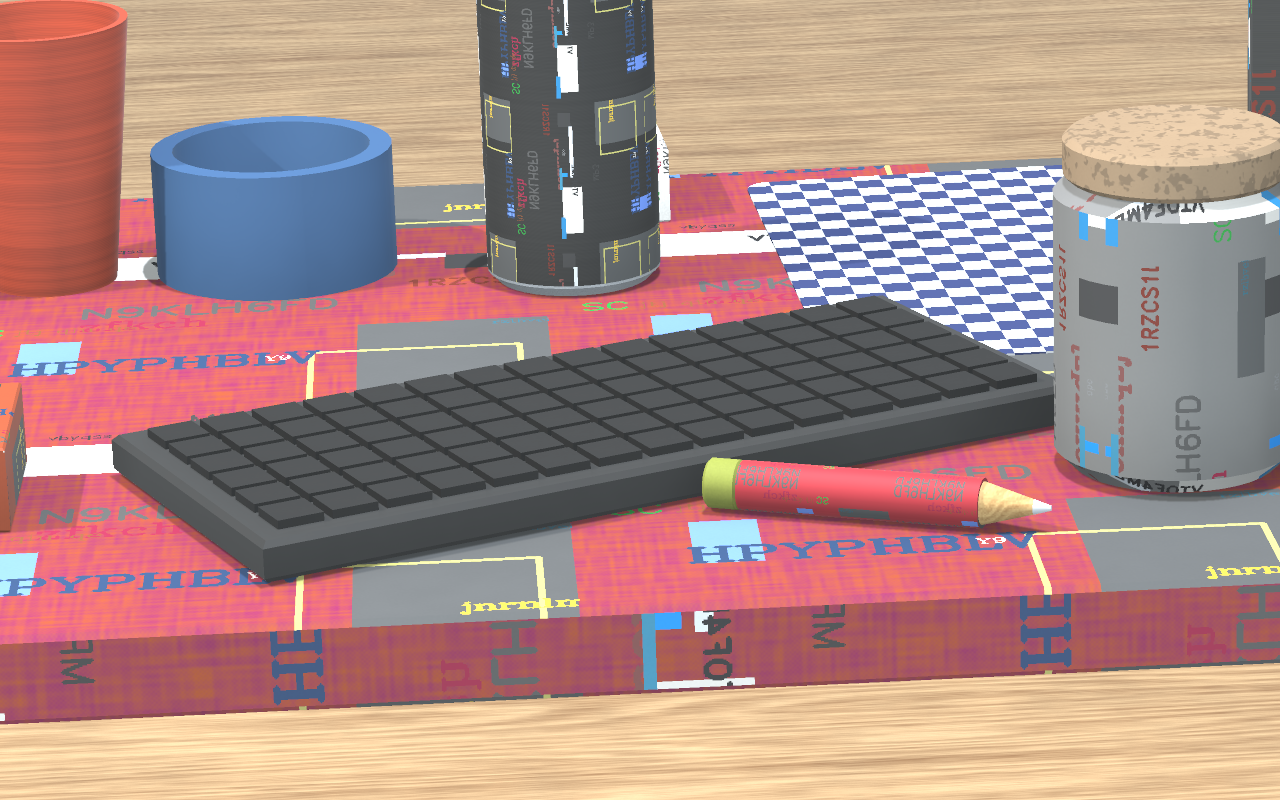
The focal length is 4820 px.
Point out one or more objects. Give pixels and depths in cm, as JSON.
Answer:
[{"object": "marker", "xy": [861, 493], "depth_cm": 155.3}, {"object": "jar", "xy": [1168, 297], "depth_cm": 155.2}]

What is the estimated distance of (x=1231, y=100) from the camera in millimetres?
4586

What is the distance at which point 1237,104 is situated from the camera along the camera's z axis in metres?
4.571

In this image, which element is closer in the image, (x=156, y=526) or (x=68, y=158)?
(x=156, y=526)

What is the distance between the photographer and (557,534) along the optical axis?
1.558m

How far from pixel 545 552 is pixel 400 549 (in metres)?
0.046

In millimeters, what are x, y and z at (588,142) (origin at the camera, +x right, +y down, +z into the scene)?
(-19, -96, 1793)

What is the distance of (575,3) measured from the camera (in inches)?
69.92

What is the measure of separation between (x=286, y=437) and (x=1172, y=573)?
1.006 feet

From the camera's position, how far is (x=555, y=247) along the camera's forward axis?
5.921 feet

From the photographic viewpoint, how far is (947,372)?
65.05 inches

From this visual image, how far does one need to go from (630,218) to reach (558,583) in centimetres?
32.2

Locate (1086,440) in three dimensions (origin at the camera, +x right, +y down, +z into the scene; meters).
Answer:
(0.147, 0.013, 1.582)

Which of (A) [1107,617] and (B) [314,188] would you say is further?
(B) [314,188]

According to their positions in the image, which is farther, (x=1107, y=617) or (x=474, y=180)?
(x=474, y=180)

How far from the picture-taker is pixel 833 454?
1.605 metres

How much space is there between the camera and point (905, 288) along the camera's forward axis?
180.7 cm

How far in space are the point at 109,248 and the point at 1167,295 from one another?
47.5 centimetres
